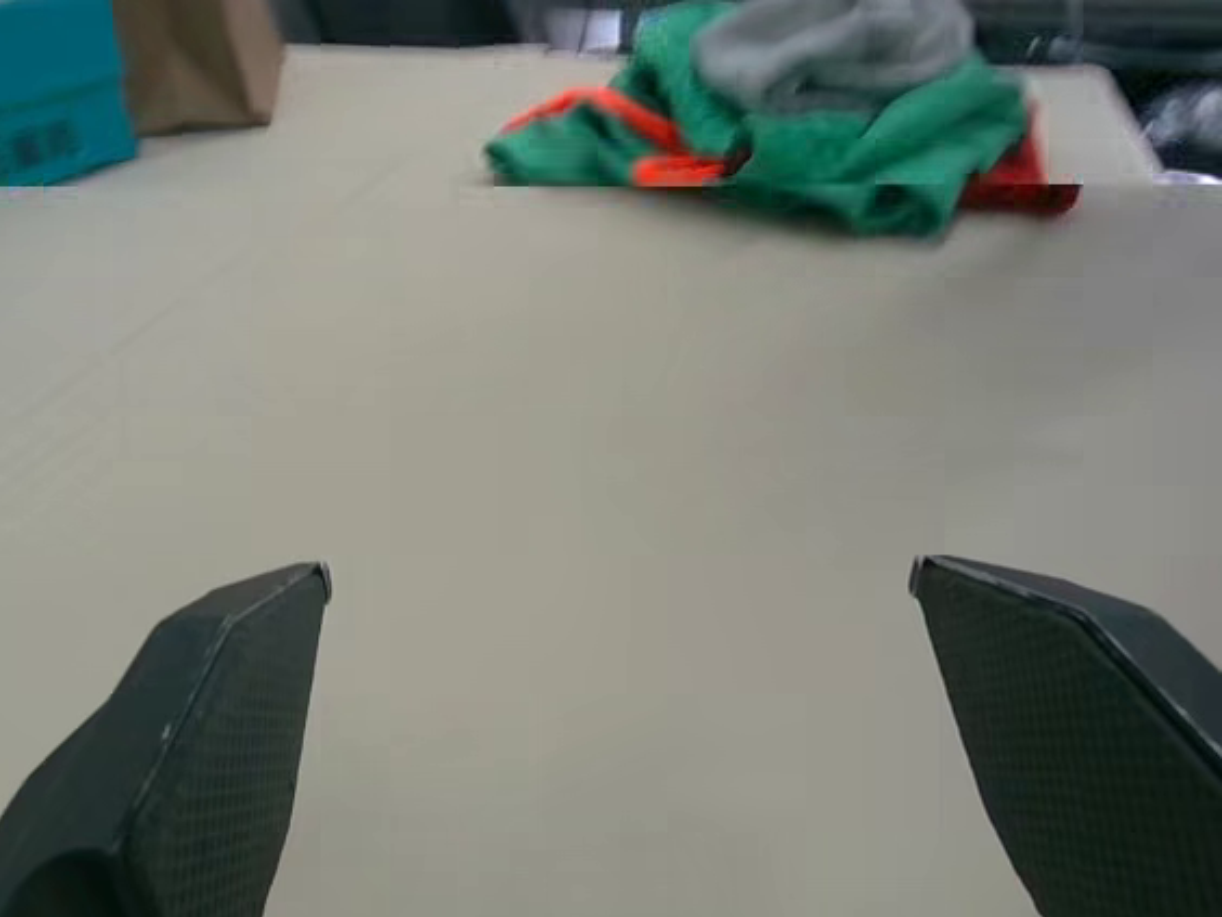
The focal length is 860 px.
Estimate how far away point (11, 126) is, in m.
0.464
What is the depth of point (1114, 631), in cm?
7.0
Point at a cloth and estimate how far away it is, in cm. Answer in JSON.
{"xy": [776, 55], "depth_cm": 39.2}
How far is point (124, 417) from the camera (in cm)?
29.0
